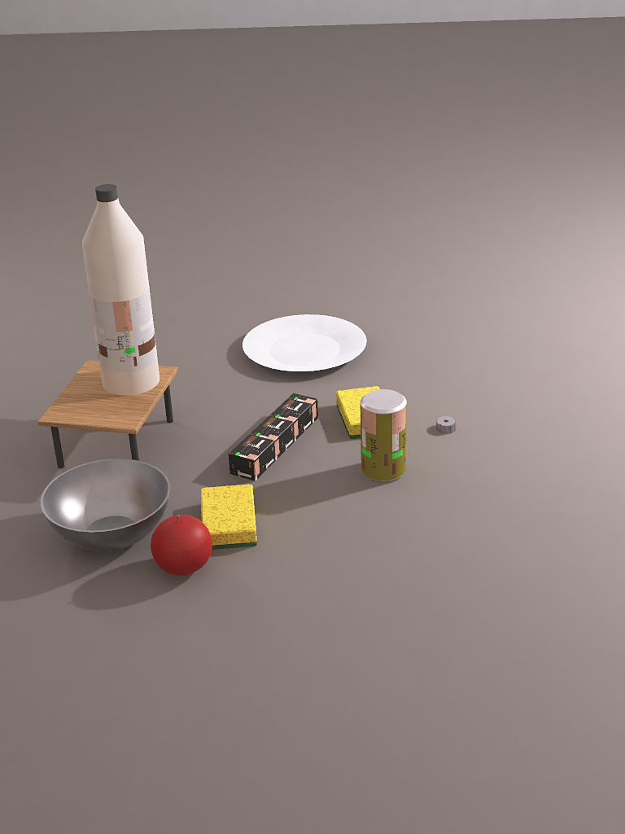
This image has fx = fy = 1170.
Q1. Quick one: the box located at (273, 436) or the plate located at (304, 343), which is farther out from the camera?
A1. the plate

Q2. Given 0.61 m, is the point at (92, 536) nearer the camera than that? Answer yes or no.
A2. no

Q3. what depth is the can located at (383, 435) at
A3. 1.66 m

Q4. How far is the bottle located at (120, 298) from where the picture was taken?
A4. 1.69 m

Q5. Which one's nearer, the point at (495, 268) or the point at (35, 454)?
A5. the point at (35, 454)

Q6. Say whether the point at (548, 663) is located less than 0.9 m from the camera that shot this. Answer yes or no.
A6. no

